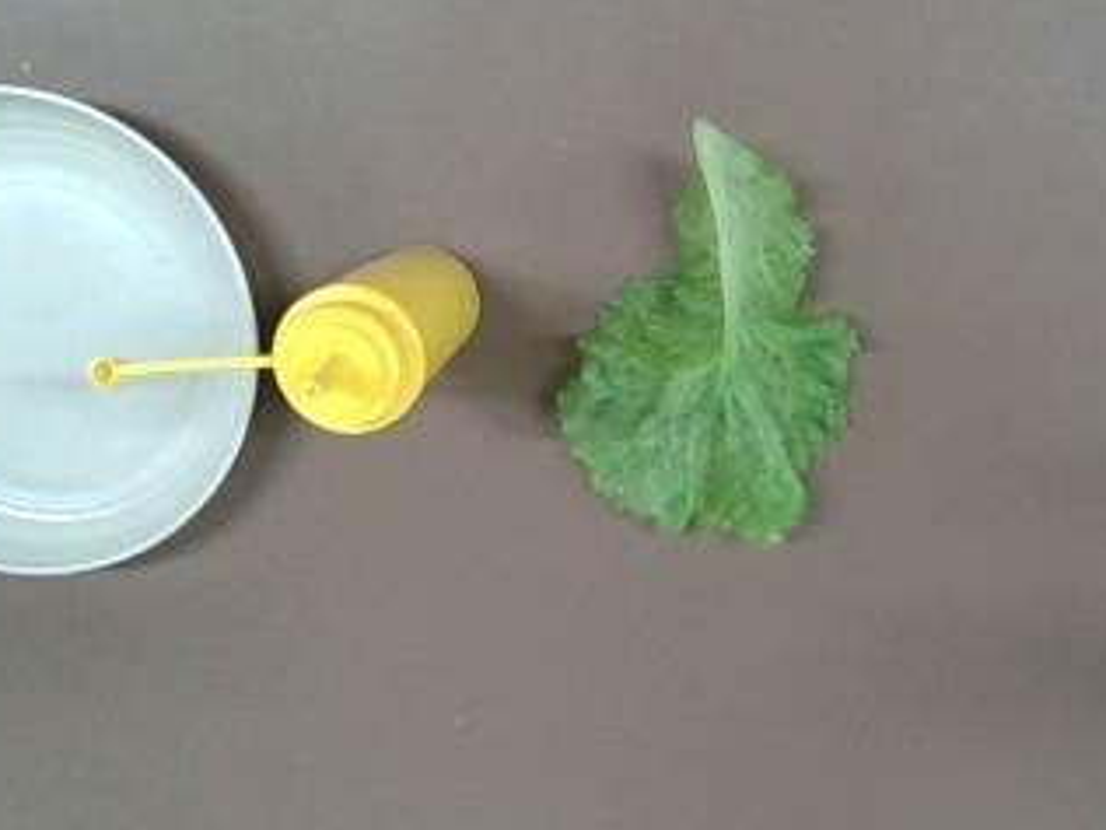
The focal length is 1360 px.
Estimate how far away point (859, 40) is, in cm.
53.5
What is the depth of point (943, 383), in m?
0.564
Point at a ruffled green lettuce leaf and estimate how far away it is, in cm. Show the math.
Position in the image: (712, 362)
Opposite edges: (641, 520), (804, 218)
Size in pixels = √((804 - 641)² + (520 - 218)²) = 343 px
Real size ≈ 14.1 cm
Depth = focal length · real size / size in pixels = 1360 · 14.1 / 343 = 55.9 cm
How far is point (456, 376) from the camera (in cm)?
56.6
